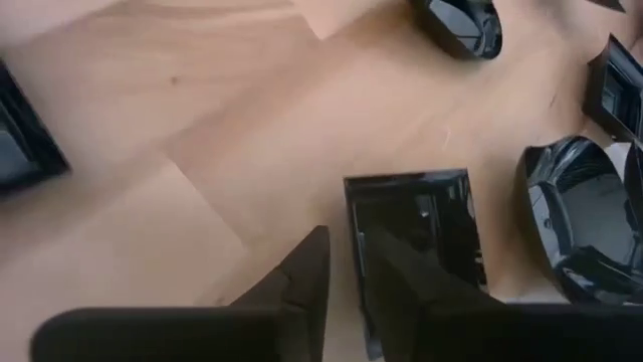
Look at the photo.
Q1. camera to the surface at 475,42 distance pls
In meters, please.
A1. around 0.168 meters

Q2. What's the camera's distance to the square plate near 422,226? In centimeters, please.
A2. around 11.2 centimeters

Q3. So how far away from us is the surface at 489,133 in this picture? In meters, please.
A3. around 0.175 meters

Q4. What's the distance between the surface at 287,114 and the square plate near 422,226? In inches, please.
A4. around 2.6 inches

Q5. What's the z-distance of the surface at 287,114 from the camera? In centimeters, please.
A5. around 12.7 centimeters

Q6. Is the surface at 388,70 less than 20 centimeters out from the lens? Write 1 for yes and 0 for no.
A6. 1

